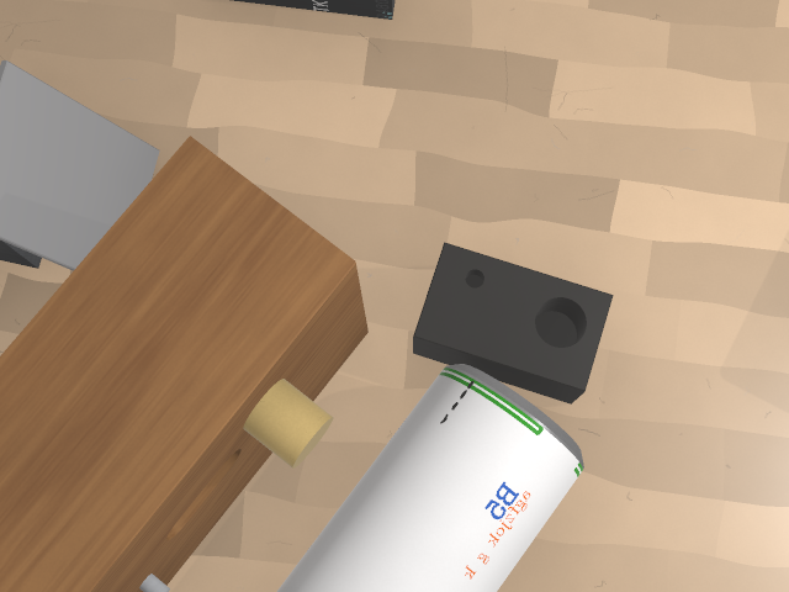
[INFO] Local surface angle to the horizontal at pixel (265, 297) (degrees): 0
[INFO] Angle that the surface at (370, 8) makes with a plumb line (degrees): 0
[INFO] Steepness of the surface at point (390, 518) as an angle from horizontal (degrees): 26
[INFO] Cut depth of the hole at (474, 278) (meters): 0.009
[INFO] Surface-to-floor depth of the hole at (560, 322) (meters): 0.026
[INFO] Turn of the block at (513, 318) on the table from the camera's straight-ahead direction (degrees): 69
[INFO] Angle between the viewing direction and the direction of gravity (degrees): 12
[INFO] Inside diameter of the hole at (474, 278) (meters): 0.008
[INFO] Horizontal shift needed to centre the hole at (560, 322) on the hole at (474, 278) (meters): 0.038
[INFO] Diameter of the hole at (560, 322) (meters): 0.020
